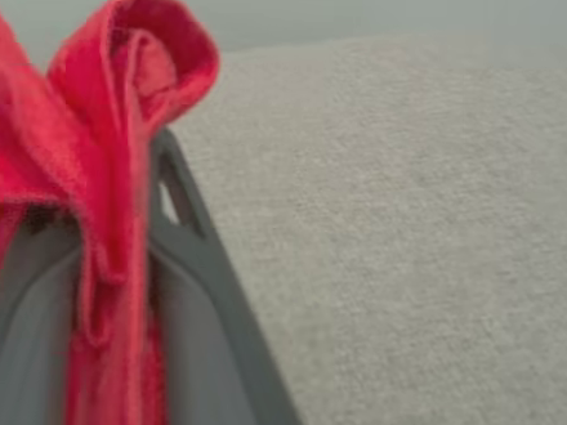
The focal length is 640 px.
The point at 456,246 is at a depth of 24.7cm.
The point at 293,363 is at a depth of 20.4cm.
The segment joining the point at 456,246 and the point at 293,363 has a length of 7.9cm.
Behind the point at 403,339, at a greater camera distance, sits the point at 528,207, by 5.2cm.
The camera is separated from the point at 505,155 by 29.0cm.
